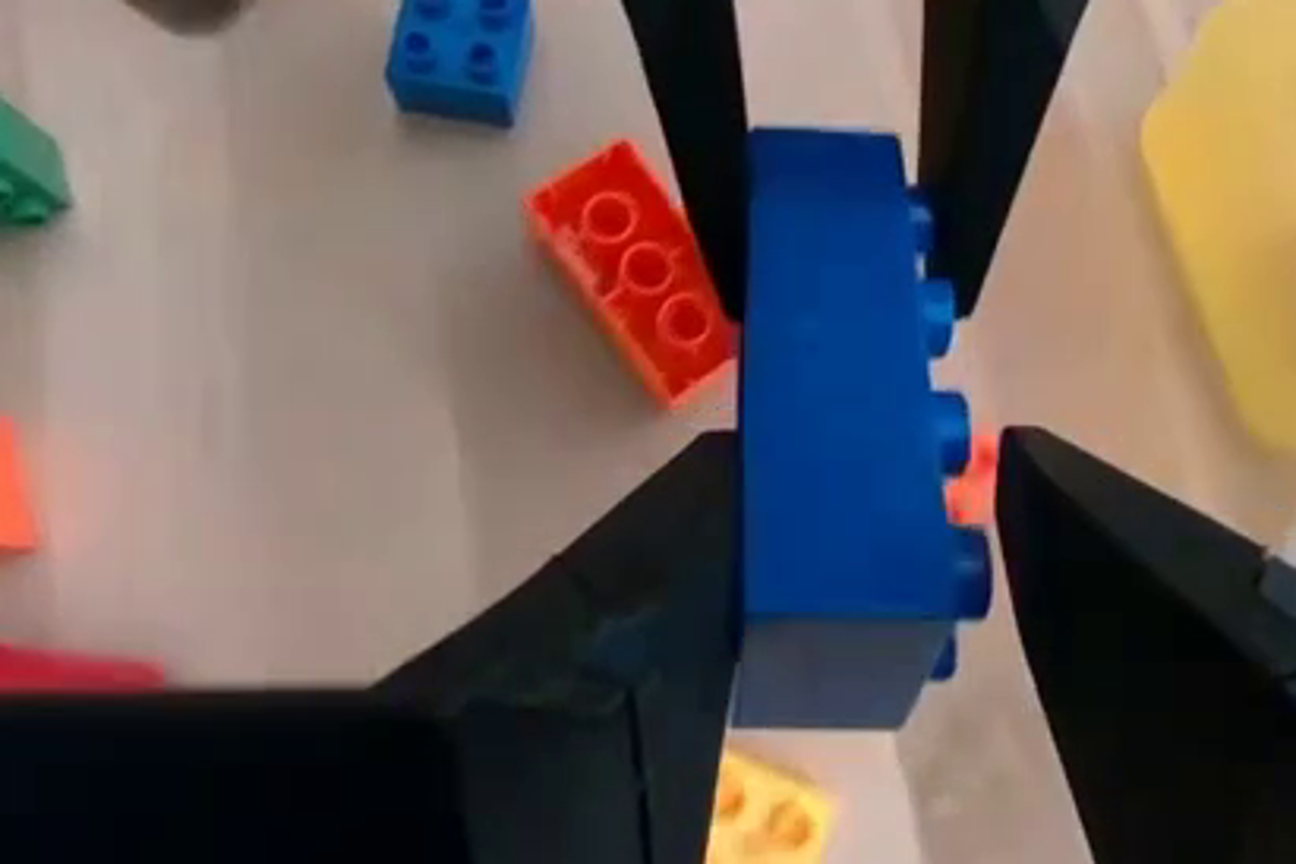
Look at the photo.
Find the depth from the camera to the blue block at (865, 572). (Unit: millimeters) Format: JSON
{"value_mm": 90}
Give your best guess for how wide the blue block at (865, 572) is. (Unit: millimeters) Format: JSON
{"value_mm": 23}
